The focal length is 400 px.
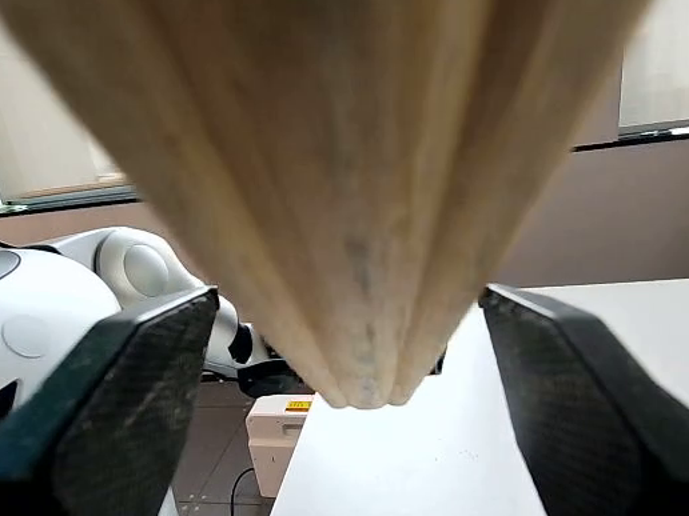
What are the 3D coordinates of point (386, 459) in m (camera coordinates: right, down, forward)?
(0.047, 0.227, 0.447)

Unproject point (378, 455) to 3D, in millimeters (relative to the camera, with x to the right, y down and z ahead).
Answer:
(39, 226, 454)

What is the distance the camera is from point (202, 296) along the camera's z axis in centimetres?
9.5

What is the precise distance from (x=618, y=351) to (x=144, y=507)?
0.084 metres

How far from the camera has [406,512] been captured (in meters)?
0.378

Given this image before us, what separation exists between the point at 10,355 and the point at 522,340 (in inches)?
7.73

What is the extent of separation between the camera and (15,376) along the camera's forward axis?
16.8 cm

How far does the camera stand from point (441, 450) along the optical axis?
0.447m

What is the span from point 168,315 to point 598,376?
0.074 m

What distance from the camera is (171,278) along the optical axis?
0.312 metres

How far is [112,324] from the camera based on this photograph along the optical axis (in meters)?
0.072

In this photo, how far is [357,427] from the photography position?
0.504 m

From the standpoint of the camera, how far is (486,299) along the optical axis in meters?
0.092

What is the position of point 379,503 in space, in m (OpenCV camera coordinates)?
(0.035, 0.244, 0.393)

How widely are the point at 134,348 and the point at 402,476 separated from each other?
16.78 inches

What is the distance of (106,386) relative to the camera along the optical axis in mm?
61
